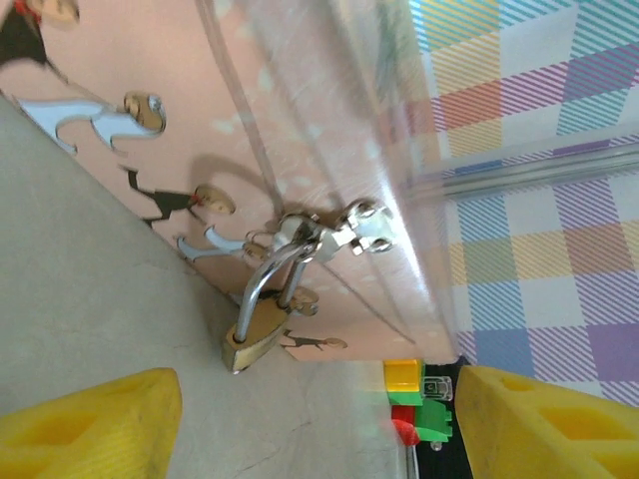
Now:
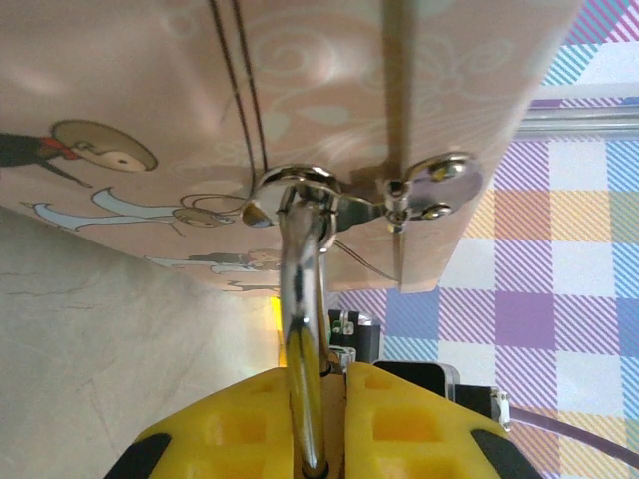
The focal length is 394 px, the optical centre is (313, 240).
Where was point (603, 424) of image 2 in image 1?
out of view
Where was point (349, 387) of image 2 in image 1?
on the gripper
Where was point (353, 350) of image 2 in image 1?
[449, 379]
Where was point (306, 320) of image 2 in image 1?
moved
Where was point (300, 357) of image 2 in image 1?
moved
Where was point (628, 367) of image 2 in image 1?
out of view
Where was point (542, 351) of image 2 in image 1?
out of view
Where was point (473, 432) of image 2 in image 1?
on the gripper
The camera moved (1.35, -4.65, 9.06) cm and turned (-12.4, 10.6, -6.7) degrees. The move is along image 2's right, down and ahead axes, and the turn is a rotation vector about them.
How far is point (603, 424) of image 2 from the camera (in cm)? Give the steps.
In image 1: out of view, so can't triangulate
Estimated depth: about 57.4 cm
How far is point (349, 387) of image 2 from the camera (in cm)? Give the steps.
In image 1: it moves with the camera, so can't triangulate
Estimated depth: about 7.8 cm
